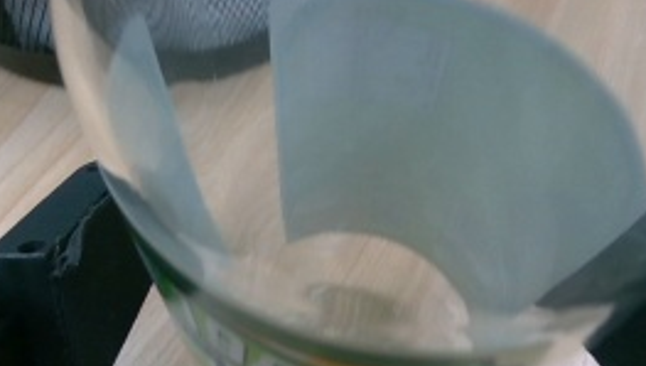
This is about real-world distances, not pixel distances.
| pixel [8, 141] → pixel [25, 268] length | 15 centimeters |
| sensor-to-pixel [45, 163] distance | 19 centimeters |
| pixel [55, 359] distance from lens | 8 centimeters |
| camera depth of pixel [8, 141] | 20 centimeters |
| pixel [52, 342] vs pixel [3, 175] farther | Pixel [3, 175] |
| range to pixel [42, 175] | 19 centimeters |
